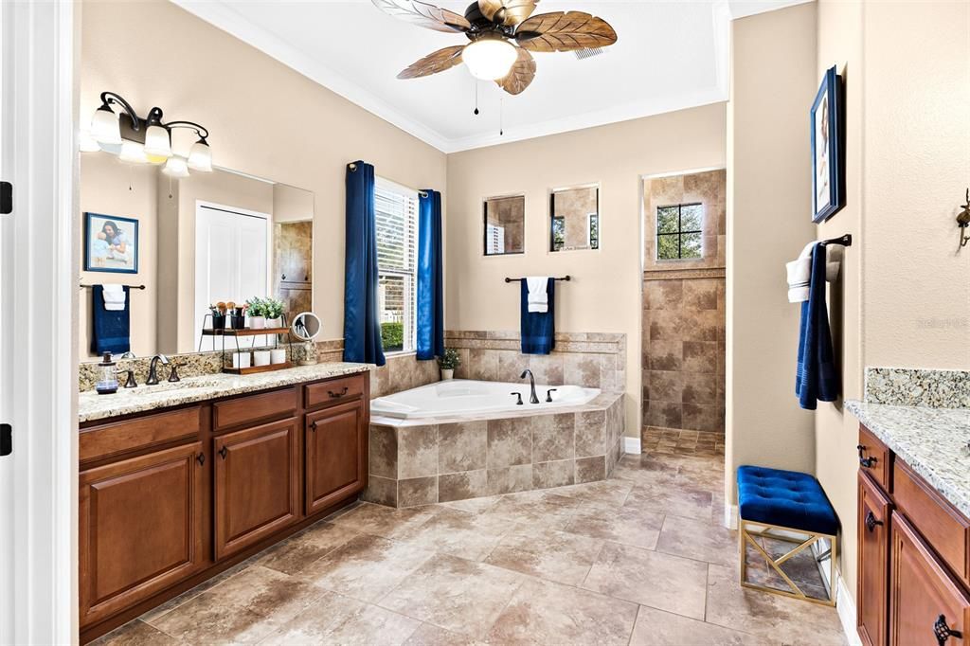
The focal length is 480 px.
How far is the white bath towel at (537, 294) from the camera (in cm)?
449.2
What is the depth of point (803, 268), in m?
2.111
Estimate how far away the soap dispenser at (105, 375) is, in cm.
222.1
